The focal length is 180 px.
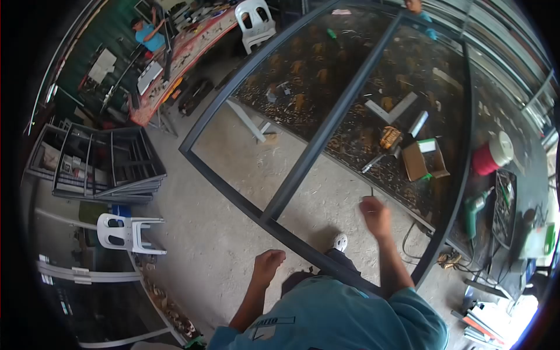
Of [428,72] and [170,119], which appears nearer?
[428,72]

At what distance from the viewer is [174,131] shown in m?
1.862

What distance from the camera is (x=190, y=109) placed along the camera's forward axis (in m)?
1.860

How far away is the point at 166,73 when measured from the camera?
3.931ft

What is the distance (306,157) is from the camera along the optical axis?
0.610 m

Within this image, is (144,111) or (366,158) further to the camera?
(144,111)

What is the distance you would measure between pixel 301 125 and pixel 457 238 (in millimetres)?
780

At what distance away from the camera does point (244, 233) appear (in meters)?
1.394

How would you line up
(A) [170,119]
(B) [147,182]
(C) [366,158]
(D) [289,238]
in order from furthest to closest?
(A) [170,119], (B) [147,182], (C) [366,158], (D) [289,238]

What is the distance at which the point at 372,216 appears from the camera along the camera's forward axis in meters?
0.430

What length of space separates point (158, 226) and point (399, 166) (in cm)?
232.5

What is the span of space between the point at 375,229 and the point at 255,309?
14.68 inches

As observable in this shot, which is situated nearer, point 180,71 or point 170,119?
point 180,71

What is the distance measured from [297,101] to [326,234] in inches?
38.18

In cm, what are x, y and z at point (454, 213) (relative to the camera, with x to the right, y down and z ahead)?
(55.0, 14.3, 42.9)

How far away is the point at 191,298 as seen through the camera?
1277 mm

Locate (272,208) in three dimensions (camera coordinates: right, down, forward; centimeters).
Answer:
(-8.0, 12.1, 59.3)

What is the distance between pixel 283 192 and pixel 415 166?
48.2 centimetres

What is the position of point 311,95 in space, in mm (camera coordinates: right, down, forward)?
(66, -329, 729)

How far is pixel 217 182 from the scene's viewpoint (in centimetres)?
67.2

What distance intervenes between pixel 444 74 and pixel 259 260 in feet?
3.887

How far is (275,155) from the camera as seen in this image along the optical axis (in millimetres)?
1507

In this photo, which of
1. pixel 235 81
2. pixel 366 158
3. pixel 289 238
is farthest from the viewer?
pixel 235 81
